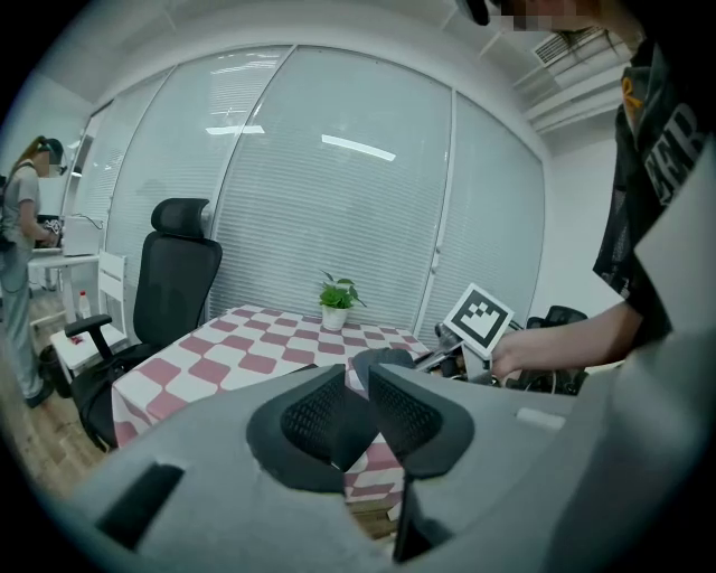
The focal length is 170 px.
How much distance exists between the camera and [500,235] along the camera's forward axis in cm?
87.3

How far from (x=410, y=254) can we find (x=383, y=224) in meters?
0.197

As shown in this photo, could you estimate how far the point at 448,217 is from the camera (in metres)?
0.796

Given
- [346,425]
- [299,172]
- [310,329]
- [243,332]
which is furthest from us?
[299,172]

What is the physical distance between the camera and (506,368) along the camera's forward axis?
160mm

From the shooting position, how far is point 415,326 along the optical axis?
844mm

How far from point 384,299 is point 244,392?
2.537 ft

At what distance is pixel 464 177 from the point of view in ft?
2.567

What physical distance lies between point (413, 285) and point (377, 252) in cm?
25.1

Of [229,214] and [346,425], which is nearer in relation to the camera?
[346,425]

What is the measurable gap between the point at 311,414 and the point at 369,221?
0.772 m

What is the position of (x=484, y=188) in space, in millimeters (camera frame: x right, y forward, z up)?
(783, 813, 589)

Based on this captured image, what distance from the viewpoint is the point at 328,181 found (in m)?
0.698

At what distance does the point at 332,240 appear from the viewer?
74.0 cm

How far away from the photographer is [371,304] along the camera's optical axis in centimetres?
81.0

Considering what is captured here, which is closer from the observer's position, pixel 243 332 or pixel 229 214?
pixel 243 332

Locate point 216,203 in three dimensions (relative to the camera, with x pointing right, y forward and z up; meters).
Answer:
(-0.659, 0.606, 0.378)

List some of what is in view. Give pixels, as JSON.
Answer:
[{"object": "black office chair", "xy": [175, 284]}]
